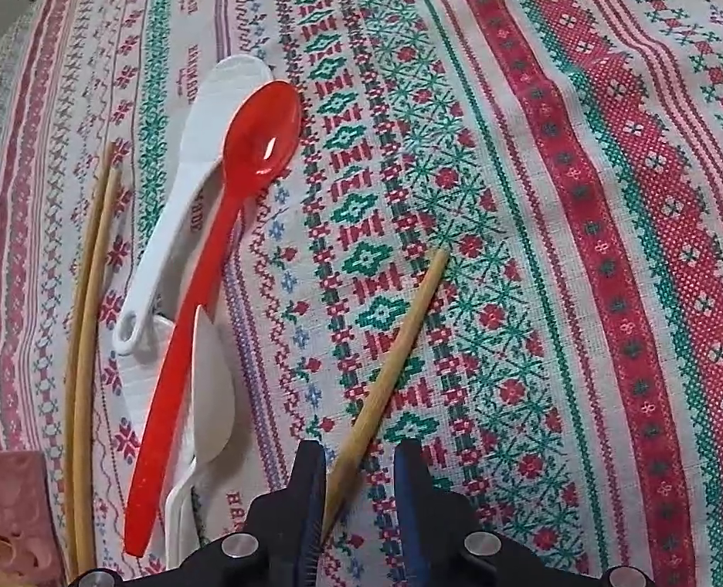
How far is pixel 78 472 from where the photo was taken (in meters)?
0.17

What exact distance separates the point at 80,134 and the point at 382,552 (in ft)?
0.89

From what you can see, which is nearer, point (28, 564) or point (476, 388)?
point (476, 388)

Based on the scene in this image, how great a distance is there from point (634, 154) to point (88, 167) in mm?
258

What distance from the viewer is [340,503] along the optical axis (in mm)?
139

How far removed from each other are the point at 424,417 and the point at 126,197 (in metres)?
0.17

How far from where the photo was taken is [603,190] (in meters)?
0.13

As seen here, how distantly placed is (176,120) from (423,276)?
0.15m

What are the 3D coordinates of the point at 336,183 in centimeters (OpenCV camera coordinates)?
(-0.9, -3.8, 16.0)

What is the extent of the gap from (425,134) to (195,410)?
4.67 inches

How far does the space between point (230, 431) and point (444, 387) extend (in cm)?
7.1

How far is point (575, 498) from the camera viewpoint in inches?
4.58

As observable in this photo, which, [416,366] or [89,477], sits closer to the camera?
[416,366]

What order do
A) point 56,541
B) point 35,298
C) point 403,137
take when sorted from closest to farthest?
point 403,137, point 56,541, point 35,298

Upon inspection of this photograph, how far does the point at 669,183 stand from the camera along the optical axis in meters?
0.12

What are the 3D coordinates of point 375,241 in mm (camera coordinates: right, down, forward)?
(4, -16, 149)

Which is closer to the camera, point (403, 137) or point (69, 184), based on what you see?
point (403, 137)

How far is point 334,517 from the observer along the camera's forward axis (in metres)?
0.14

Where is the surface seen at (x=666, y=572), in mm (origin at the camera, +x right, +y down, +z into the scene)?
(91, 80, 101)

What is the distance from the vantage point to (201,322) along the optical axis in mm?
145

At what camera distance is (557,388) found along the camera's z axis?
124 mm

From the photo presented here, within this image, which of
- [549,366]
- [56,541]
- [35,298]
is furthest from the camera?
[35,298]

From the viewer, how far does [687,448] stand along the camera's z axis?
10.7 centimetres
